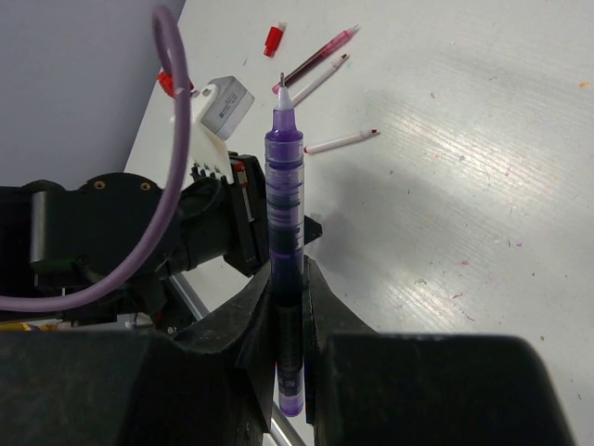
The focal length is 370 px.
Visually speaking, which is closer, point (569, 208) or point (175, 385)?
point (175, 385)

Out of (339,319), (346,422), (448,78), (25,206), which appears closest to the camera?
(346,422)

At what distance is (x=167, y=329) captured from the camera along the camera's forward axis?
53.5cm

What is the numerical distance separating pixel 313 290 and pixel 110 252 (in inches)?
4.85

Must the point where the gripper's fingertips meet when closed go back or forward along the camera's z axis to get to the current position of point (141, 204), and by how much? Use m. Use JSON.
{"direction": "forward", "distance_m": 0.042}

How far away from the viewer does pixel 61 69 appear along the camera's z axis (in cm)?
58.4

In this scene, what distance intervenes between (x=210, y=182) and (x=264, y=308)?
0.207 meters

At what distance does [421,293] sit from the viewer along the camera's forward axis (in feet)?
1.029

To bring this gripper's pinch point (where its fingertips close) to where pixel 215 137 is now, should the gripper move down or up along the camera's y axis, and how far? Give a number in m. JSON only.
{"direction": "up", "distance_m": 0.077}

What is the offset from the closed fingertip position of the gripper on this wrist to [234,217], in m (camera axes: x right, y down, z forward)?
(-0.048, -0.021, 0.130)

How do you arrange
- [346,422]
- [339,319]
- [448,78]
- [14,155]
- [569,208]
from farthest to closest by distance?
[14,155]
[448,78]
[569,208]
[339,319]
[346,422]

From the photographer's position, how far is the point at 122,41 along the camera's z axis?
617 mm

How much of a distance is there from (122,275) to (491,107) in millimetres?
289

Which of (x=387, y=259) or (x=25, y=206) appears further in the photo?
(x=387, y=259)

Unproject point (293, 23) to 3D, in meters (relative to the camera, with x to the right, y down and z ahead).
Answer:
(-0.013, -0.239, 0.439)

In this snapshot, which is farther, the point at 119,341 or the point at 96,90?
the point at 96,90

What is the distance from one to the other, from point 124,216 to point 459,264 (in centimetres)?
24.7

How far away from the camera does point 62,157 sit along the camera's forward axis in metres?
0.653

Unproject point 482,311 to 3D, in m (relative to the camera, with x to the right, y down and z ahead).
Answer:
(0.139, 0.071, 0.283)

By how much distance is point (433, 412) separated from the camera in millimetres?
30

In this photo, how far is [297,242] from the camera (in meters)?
0.100

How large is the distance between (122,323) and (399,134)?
1.707 ft

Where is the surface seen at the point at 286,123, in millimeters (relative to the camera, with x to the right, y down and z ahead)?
(-4, -23, 85)

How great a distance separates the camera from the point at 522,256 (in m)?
0.268

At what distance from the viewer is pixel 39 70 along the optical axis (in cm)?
56.6

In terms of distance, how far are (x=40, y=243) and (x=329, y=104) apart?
30.4 cm

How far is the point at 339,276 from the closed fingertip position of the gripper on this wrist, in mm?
226
